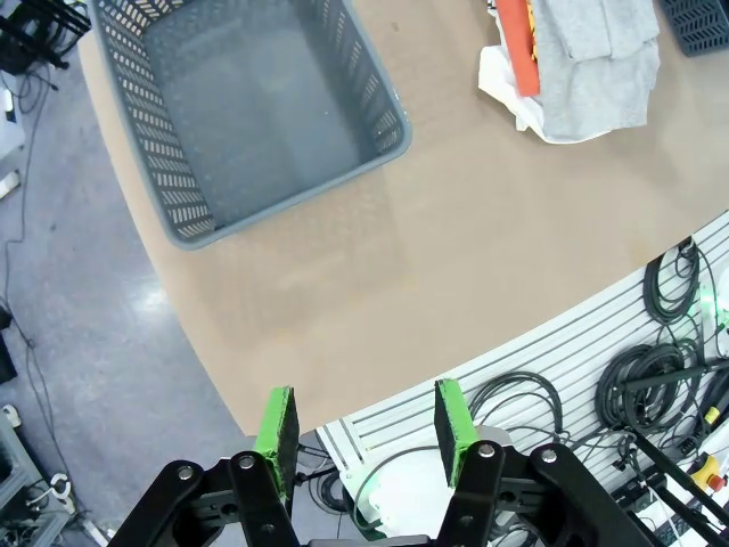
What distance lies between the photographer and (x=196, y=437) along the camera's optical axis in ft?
4.630

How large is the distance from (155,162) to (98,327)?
1298 millimetres

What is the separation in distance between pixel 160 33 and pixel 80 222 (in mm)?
1163

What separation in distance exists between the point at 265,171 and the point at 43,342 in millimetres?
1520

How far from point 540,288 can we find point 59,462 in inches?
80.31

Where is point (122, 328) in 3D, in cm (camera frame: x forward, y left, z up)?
(131.9, 88.2, -19.6)

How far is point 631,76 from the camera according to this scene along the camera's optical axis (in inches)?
14.89

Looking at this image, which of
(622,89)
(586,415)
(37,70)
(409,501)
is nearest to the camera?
(622,89)

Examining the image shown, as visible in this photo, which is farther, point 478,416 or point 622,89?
point 478,416

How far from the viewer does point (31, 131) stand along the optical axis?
1.159 m

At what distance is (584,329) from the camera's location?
26.06 inches

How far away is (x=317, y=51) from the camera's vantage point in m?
0.416

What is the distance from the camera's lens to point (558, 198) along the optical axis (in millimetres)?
472

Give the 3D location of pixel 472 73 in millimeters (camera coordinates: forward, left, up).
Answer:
(437, -128, 239)

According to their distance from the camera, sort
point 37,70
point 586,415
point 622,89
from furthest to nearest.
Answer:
point 37,70, point 586,415, point 622,89

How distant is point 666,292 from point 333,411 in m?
0.678

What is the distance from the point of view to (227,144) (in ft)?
1.398

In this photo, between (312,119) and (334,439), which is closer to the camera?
(312,119)

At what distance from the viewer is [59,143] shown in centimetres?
118.4

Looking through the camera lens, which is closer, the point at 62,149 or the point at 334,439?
the point at 334,439

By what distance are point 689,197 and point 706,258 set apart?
302mm

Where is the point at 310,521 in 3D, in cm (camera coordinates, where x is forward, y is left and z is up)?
(148.6, 22.1, -101.9)

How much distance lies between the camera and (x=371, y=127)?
16.47 inches
